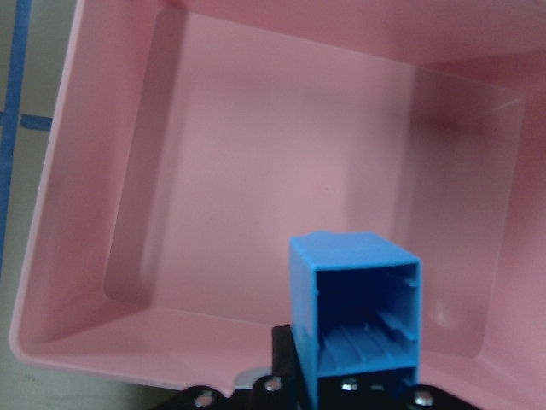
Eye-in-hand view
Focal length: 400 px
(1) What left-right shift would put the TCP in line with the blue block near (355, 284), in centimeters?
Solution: 2.1 cm right.
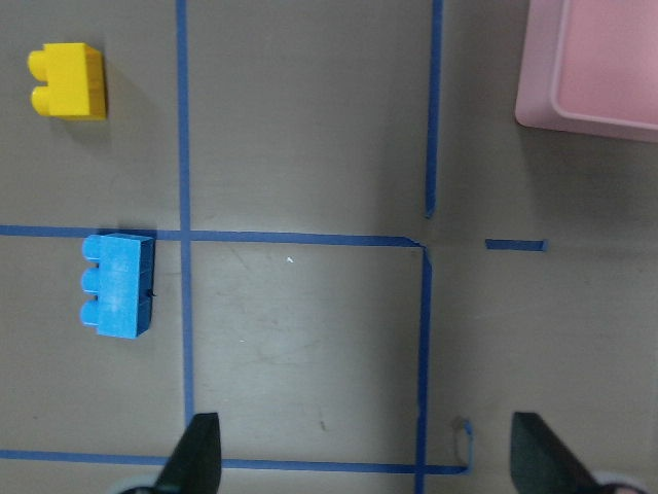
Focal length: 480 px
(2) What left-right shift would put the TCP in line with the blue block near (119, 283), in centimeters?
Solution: 21.3 cm left.
